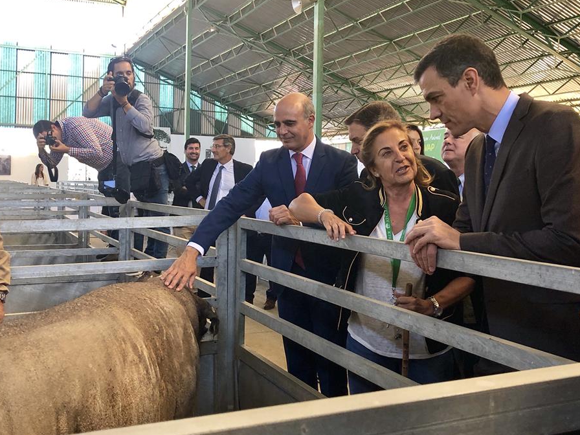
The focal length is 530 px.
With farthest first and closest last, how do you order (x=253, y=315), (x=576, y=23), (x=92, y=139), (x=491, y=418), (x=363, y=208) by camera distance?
(x=576, y=23) → (x=92, y=139) → (x=253, y=315) → (x=363, y=208) → (x=491, y=418)

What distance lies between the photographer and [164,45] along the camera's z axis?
926 inches

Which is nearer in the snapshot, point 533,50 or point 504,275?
point 504,275

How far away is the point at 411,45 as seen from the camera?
1651cm

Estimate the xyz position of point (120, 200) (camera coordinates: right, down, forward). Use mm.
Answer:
(-1477, -150, 4609)

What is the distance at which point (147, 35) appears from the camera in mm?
23858

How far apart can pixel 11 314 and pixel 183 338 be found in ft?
4.44

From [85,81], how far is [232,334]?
26001mm

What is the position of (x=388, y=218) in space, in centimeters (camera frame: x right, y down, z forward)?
(43, 0, 236)

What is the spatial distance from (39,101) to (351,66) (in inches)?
607

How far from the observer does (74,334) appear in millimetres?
1791

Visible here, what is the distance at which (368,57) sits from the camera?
18581 millimetres

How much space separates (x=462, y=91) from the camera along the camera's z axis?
1823 millimetres

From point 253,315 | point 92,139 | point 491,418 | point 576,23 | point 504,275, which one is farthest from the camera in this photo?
point 576,23

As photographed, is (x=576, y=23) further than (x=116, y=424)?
Yes

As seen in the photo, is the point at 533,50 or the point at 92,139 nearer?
the point at 92,139

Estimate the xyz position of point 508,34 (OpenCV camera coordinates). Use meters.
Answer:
(5.98, -5.01, 14.45)

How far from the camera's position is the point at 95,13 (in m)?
25.1

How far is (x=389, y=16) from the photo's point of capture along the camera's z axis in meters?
15.4

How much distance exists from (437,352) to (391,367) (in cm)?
21

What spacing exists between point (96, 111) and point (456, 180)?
3.07 m

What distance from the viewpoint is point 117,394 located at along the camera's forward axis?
1.81 m

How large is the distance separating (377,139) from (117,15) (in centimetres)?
2629
